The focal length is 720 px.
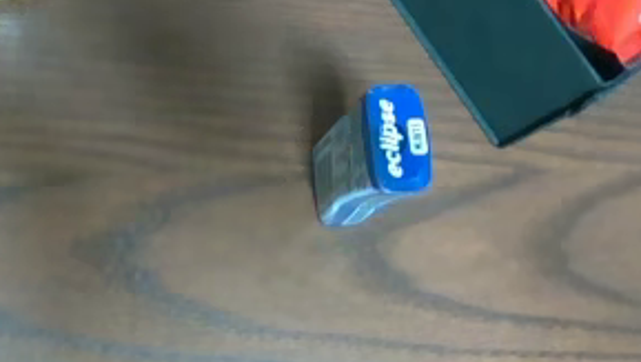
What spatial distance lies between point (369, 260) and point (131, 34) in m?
0.15

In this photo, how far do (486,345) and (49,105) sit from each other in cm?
22.2

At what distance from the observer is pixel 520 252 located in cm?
35.0

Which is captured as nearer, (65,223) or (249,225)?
(65,223)

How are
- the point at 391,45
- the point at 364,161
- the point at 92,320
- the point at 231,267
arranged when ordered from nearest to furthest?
the point at 364,161 < the point at 92,320 < the point at 231,267 < the point at 391,45

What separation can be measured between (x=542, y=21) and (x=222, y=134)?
0.14m

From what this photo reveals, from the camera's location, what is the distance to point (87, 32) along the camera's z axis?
0.31 meters

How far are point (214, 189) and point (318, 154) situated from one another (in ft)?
0.16

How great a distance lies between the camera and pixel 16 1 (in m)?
0.31

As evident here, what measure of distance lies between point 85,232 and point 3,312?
44mm

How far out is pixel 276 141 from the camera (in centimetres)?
32.7

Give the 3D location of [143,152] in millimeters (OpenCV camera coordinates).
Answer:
(-77, -13, 308)

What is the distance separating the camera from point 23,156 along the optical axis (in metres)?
0.29

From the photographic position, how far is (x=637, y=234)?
37.2 centimetres

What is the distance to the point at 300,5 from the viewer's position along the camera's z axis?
346mm

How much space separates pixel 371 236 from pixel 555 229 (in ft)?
0.32

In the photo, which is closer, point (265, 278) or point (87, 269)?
point (87, 269)

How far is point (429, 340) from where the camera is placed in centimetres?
32.8

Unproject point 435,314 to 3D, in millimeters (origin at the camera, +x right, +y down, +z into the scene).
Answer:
(52, 60, 331)

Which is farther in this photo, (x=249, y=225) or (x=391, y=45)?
(x=391, y=45)

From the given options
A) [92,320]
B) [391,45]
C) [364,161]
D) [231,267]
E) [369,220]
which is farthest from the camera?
[391,45]

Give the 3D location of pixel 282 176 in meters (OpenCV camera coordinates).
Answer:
(-0.017, -0.002, 0.324)

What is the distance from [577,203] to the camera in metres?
0.37
